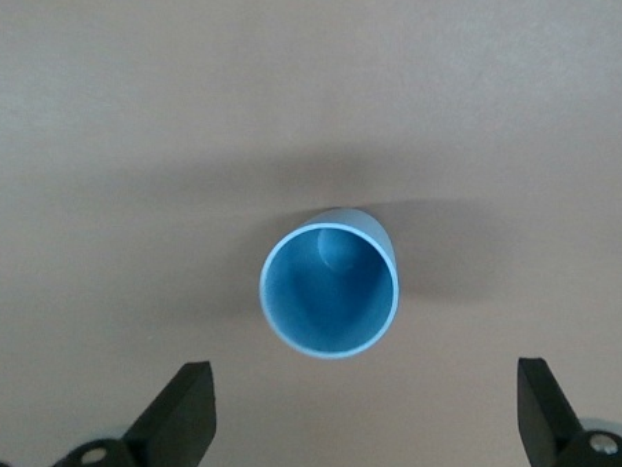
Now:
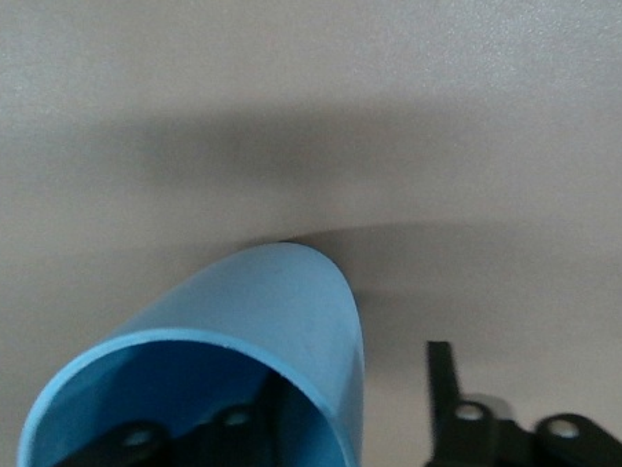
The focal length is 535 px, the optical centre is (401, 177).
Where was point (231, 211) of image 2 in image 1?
[322, 195]
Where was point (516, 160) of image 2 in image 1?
[478, 168]
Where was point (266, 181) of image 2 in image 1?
[341, 179]
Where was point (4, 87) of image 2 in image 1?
[201, 127]
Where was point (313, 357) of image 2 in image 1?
[380, 245]
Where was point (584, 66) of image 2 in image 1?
[513, 118]
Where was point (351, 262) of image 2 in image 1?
[387, 224]
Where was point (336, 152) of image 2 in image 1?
[380, 163]
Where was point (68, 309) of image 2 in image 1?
[226, 251]
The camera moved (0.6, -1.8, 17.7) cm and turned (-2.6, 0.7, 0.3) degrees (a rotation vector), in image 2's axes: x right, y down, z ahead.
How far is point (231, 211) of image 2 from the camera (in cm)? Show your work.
Match in image 1: (322, 195)
Lens distortion: small
Without the rotation = (322, 195) rotated by (2.6, -0.7, -0.3) degrees = (315, 171)
Parallax in x = 315 - 231 = 84 px
Pixels from centre = 315 - 401 = -86 px
Depth = (focal length * move right - pixels from centre * move ahead) / parallax = (535 * 0.6 - (-86) * 17.7) / 84 = (321 - (-1522.2)) / 84 = 1843.2 / 84 = 21.9 cm
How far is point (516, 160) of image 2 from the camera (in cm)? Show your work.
Match in image 1: (478, 168)
Lens distortion: small
Without the rotation = (478, 168) rotated by (2.6, -0.7, -0.3) degrees = (471, 143)
Parallax in x = 471 - 516 = -45 px
Pixels from centre = 471 - 401 = 70 px
Depth = (focal length * move right - pixels from centre * move ahead) / parallax = (535 * 0.6 - 70 * 17.7) / (-45) = (321 - 1239) / (-45) = -918 / (-45) = 20.4 cm
